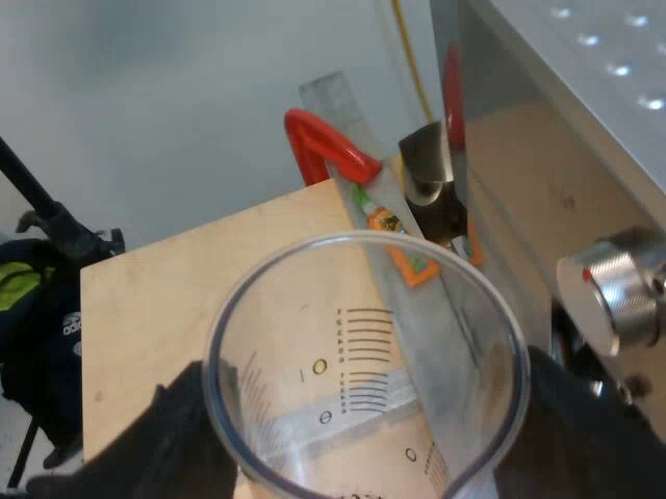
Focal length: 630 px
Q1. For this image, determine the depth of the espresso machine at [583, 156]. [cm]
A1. 22.0 cm

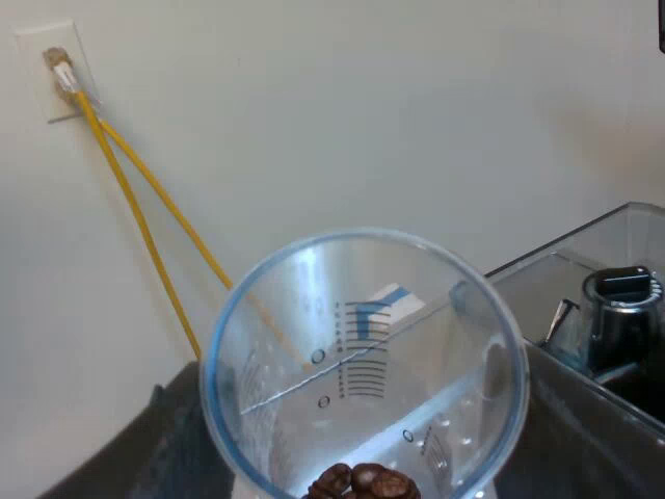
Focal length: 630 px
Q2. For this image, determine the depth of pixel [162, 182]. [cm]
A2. 92.1 cm

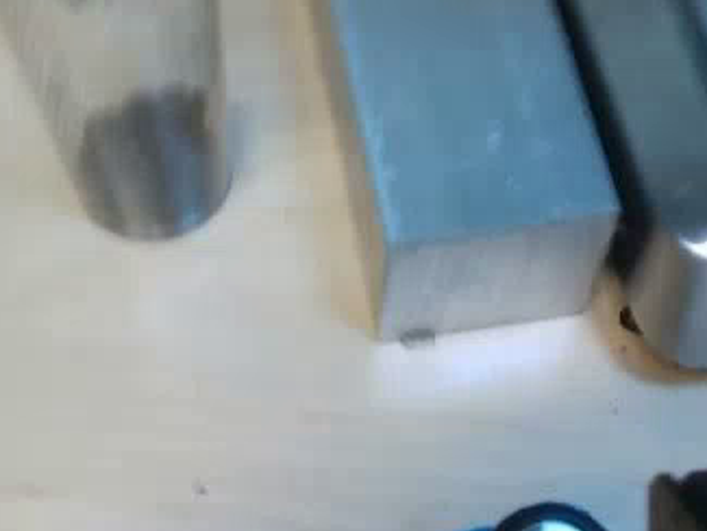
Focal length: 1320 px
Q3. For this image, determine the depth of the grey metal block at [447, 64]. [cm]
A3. 29.5 cm

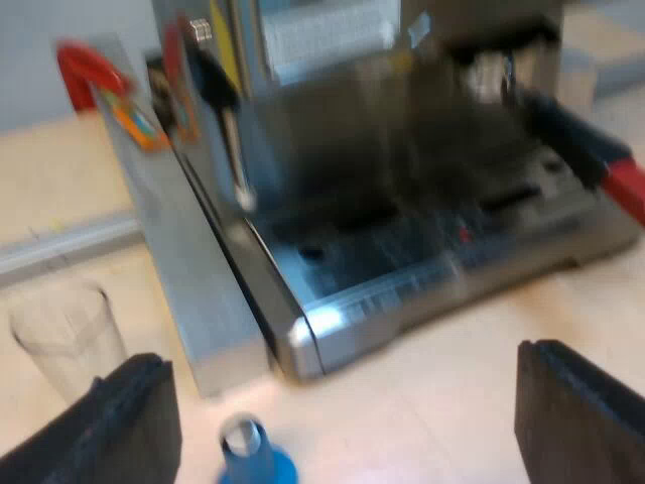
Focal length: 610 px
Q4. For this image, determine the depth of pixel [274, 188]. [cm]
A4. 47.8 cm

